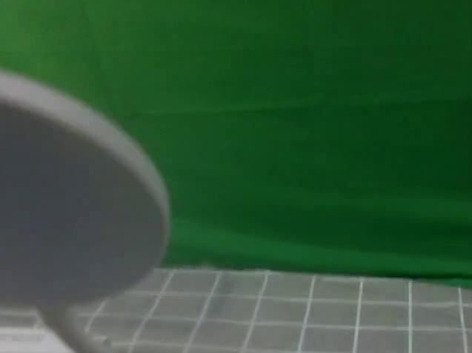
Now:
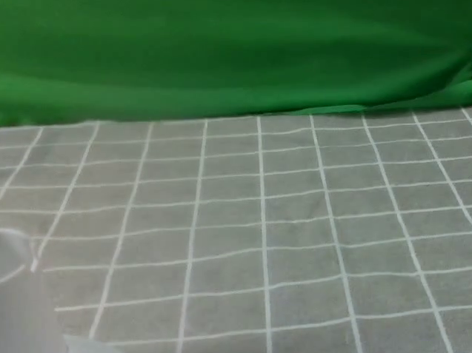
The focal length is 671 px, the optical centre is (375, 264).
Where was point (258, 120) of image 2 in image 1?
[409, 287]
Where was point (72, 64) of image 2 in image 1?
[253, 221]
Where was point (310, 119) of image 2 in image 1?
[458, 292]
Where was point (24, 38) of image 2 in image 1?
[216, 198]
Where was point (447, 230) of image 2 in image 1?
out of view
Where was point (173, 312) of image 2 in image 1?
out of view
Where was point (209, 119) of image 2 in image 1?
[364, 278]
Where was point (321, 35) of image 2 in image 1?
out of view
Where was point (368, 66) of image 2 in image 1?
out of view
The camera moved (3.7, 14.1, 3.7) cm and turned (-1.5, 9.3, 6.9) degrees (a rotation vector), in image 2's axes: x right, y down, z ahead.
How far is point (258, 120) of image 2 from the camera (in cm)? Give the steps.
Same point in image 1: (409, 287)
Lens distortion: small
With the camera's turn undone = (409, 287) rotated by (1.5, -9.3, -6.9) degrees = (301, 272)
Shift in y = 272 - 120 = 152 px
Pixels from centre = 272 - 264 = 8 px
Depth = (focal length × move down - pixels from centre × move ahead) / shift = (671 × 14.1 - 8 × 3.7) / 152 = (9461.1 - 29.6) / 152 = 9431.5 / 152 = 62.0 cm
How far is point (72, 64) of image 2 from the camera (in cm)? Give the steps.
Same point in image 1: (253, 221)
Lens distortion: small
With the camera's turn undone = (253, 221) rotated by (1.5, -9.3, -6.9) degrees = (130, 223)
Shift in y = 223 - 64 = 159 px
Pixels from centre = 223 - 264 = -41 px
Depth = (focal length × move down - pixels from centre × move ahead) / shift = (671 × 14.1 - (-41) × 3.7) / 159 = (9461.1 - (-151.7)) / 159 = 9612.8 / 159 = 60.5 cm
